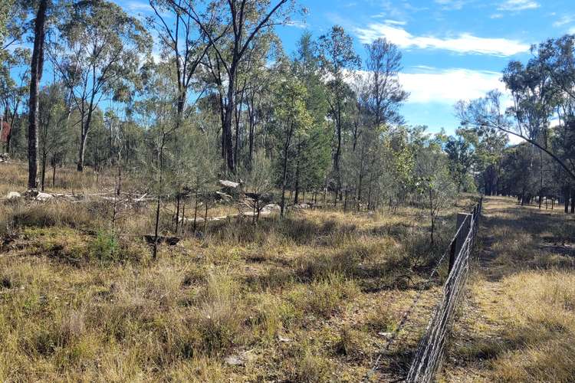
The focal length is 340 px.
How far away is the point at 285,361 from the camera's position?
3.91m

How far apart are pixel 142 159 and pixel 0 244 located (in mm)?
3369

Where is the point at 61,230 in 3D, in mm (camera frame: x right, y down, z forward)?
(-5876, 1008, 8781)

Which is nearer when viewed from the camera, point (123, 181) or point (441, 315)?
point (441, 315)

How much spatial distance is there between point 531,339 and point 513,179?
5591cm

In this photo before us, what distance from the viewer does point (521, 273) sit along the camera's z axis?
8.20 meters

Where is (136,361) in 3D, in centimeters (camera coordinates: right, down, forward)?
(-165, 185, 369)

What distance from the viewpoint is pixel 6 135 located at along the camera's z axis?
161ft

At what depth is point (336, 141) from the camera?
44406mm

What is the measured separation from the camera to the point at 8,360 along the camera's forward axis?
3465mm

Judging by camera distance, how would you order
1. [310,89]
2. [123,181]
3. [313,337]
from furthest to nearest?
[123,181]
[310,89]
[313,337]

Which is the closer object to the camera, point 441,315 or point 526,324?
point 441,315

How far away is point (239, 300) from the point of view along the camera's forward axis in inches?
216

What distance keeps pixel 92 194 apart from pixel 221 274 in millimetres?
7710

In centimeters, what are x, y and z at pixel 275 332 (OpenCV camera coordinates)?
(-16, 193, 464)

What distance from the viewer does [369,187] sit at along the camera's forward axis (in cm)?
2317

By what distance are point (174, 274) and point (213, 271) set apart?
966mm

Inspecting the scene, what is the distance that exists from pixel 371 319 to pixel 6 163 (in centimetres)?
3572

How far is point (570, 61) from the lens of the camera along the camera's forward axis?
20.0 m

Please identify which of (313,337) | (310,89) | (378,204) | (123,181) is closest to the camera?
(313,337)

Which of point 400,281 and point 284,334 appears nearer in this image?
point 284,334

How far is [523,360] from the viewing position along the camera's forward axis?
3996 millimetres

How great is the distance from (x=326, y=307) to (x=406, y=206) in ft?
92.3
